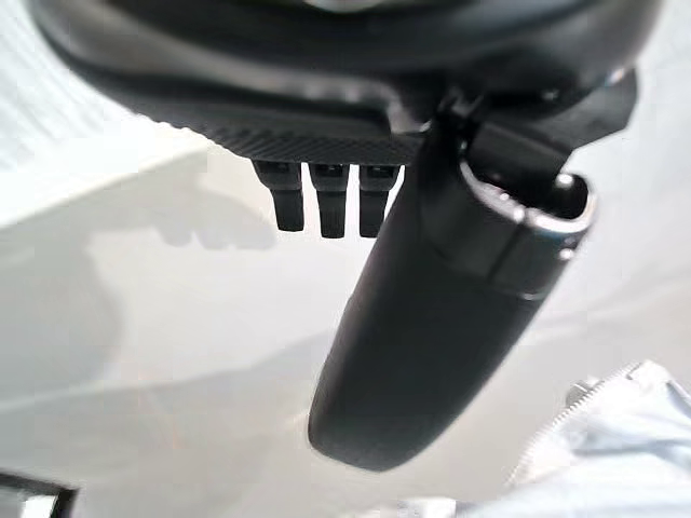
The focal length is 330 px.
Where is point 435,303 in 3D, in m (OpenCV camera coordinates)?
(0.016, 0.007, 0.069)

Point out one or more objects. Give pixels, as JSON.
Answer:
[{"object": "garment", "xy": [605, 432]}]

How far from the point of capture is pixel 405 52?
0.151ft

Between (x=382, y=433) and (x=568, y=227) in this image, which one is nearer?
(x=568, y=227)

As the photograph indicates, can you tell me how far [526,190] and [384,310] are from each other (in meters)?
0.038

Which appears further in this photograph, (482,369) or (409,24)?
(482,369)

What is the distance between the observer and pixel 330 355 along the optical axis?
10.0 centimetres

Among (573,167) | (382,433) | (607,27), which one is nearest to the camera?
(607,27)

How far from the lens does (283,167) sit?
0.386ft

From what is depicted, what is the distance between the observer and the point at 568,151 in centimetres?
5.4

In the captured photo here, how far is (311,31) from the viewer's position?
0.045 meters

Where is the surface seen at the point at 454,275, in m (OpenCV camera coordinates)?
(0.018, 0.001, 0.064)

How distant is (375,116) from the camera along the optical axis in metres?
0.057

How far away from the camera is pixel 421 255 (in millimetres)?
65

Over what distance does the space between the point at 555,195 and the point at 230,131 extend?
0.062 metres

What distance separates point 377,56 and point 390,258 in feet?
0.120

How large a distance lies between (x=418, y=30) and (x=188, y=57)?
33 mm

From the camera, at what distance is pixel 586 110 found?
0.167 feet
